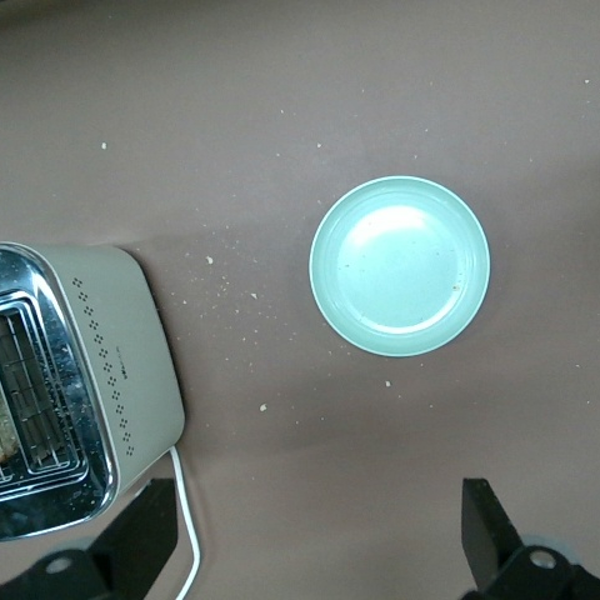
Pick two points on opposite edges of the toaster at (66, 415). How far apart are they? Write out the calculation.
Real span ≈ 24.4 cm
Edges: (66, 246), (66, 526)
Apparent span = 526 - 246 = 280 px
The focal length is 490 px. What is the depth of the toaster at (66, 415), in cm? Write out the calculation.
Distance from the camera = focal length × real span / apparent span = 490 × 24.4 / 280 = 42.7 cm
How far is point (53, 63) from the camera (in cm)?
54.4
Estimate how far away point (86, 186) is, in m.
0.557
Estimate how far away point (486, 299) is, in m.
0.560
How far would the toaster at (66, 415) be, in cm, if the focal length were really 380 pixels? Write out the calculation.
Distance from the camera = focal length × real span / apparent span = 380 × 24.4 / 280 = 33.1 cm
